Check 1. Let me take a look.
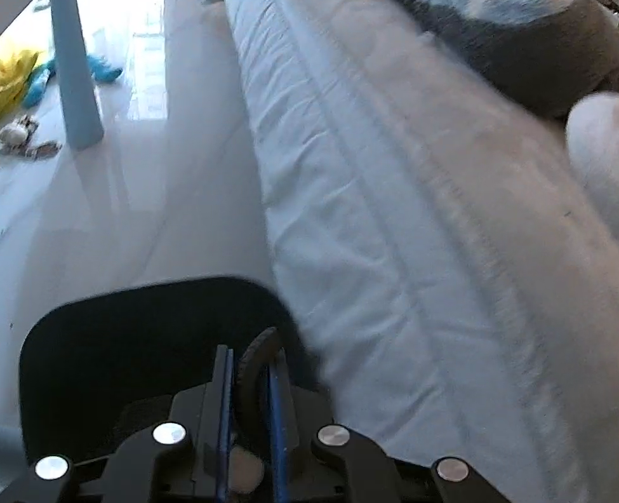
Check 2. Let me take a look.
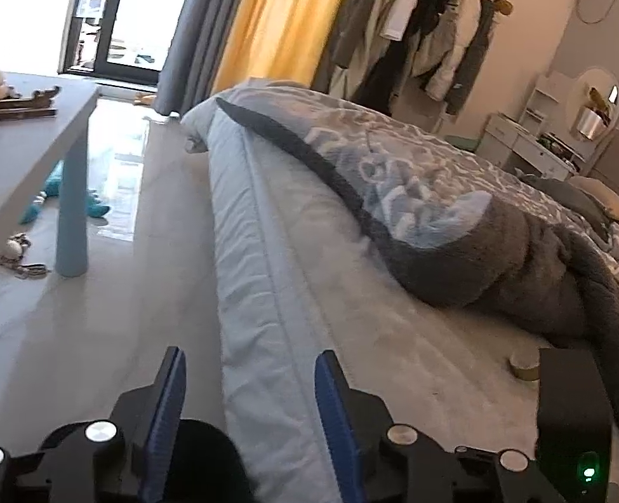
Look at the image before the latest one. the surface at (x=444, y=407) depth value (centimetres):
18.4
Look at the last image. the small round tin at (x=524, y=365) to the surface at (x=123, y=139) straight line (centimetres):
159.8
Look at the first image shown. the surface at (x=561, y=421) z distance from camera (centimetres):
13.7
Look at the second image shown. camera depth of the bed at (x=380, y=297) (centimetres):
42.5
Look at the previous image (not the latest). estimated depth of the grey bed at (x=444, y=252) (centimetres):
20.4
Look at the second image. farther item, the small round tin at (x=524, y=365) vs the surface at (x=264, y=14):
surface at (x=264, y=14)
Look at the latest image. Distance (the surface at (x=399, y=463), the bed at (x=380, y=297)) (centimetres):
36.3
